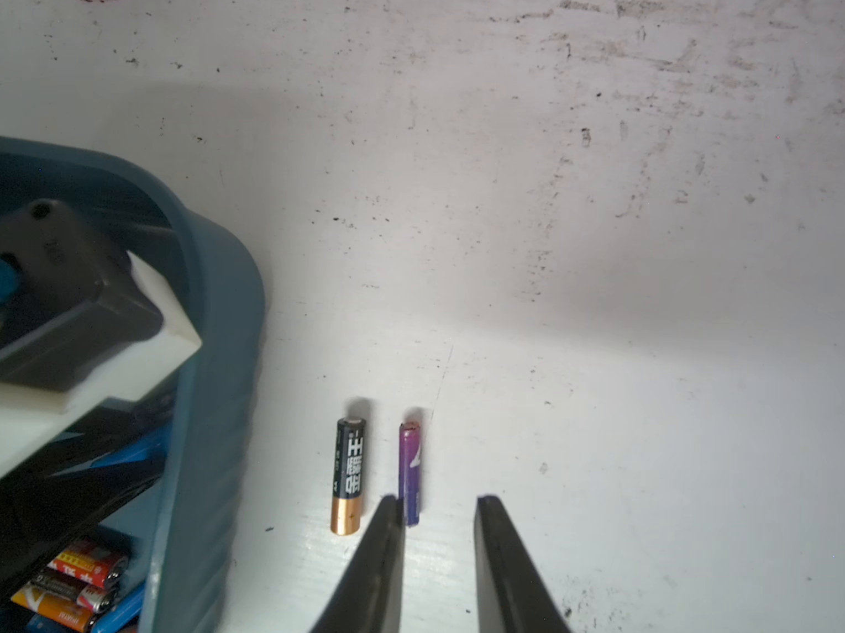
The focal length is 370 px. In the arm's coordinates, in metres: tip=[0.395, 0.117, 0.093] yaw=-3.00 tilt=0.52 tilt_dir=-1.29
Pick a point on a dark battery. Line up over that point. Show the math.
Dark battery: at (346, 517)
Going straight down, the gripper lands at: (446, 425)
Gap right in the image ≈ -0.046 m
Gap up in the image ≈ -0.038 m
Image right, in the arm's axes = (cos(yaw), sin(yaw)) = (cos(-3.00), sin(-3.00)) = (-0.990, -0.141)
Image up, in the arm's axes = (-sin(yaw), cos(yaw)) = (0.141, -0.990)
Move = gap right × image right + gap up × image up = -0.046 × (-0.990, -0.141) + (-0.038) × (0.141, -0.990) = (0.040, 0.044) m
New position = tip + move = (0.395, 0.117) + (0.040, 0.044) = (0.435, 0.161) m
Length of the move = √(0.040² + 0.044²) = 0.059 m
Lined up to begin with (within 0.02 m)? 0.059 ≥ 0.02, so no
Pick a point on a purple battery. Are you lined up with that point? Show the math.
Purple battery: at (408, 429)
Going straight down, the gripper lands at: (446, 425)
Gap right in the image ≈ -0.017 m
Gap up in the image ≈ -0.001 m
Image right, in the arm's axes = (cos(yaw), sin(yaw)) = (cos(-3.00), sin(-3.00)) = (-0.990, -0.141)
Image up, in the arm's axes = (-sin(yaw), cos(yaw)) = (0.141, -0.990)
Move = gap right × image right + gap up × image up = -0.017 × (-0.990, -0.141) + (-0.001) × (0.141, -0.990) = (0.017, 0.003) m
New position = tip + move = (0.395, 0.117) + (0.017, 0.003) = (0.412, 0.120) m
Length of the move = √(0.017² + 0.003²) = 0.017 m
Lined up (within 0.02 m)? 0.017 < 0.02, so yes
